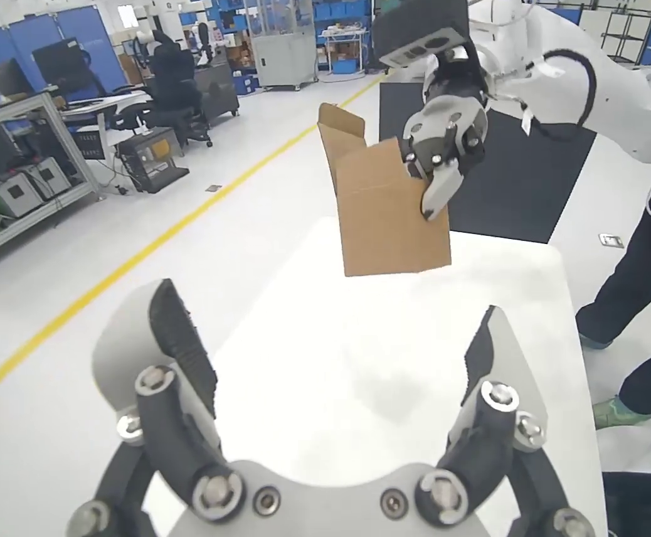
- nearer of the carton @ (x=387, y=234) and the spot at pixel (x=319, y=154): carton @ (x=387, y=234)
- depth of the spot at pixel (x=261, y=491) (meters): 0.06
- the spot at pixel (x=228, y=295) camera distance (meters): 1.64
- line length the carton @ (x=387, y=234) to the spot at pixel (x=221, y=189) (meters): 2.65
